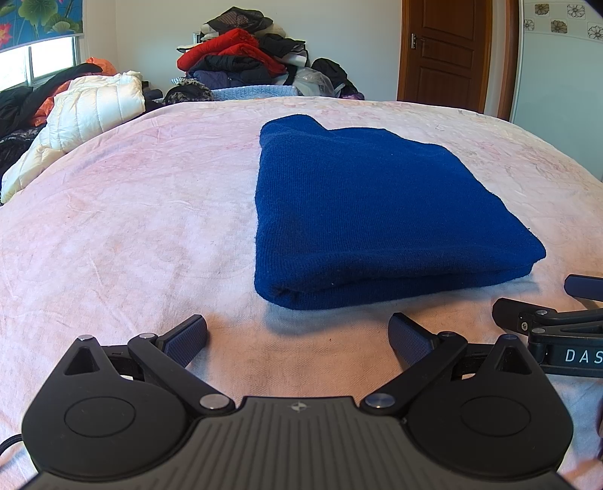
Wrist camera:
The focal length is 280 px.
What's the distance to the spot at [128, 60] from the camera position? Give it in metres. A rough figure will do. Maybe 1.86 m.
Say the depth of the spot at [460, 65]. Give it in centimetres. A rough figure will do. About 171 cm.
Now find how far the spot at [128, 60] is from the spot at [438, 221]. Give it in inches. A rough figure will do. They're about 116 in apart.
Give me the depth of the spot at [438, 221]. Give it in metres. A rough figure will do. Looks like 0.17 m.
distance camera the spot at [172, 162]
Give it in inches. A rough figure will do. Depth: 12 in.
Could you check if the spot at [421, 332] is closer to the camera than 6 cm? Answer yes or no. no
